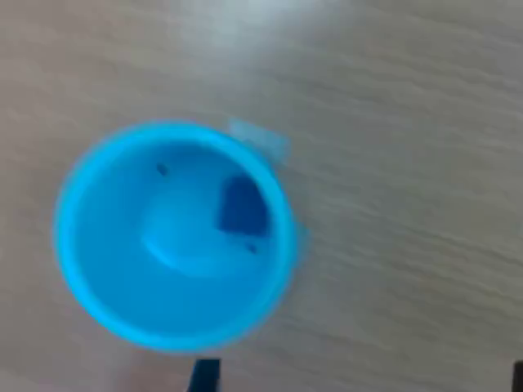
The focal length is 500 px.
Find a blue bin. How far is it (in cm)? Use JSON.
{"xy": [176, 230], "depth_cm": 28.0}
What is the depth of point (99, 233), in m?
0.233
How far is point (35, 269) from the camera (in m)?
0.298
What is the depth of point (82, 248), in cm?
22.0
